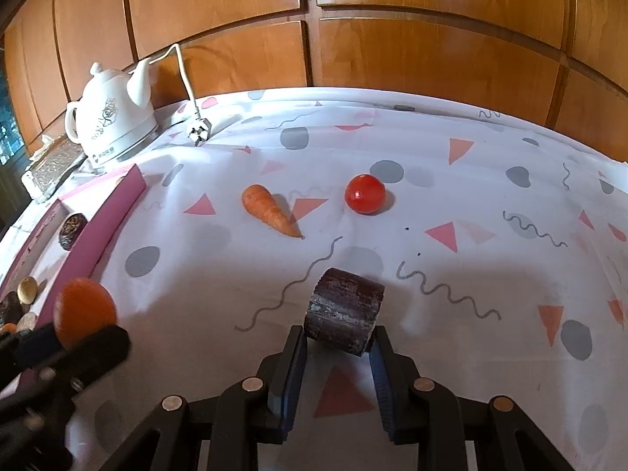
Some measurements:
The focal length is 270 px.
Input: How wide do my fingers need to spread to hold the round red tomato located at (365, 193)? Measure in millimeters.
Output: 28
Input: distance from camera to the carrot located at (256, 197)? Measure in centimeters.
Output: 18.1
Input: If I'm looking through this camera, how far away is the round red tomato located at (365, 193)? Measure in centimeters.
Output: 18.1
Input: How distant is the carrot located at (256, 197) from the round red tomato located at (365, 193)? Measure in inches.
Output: 3.0
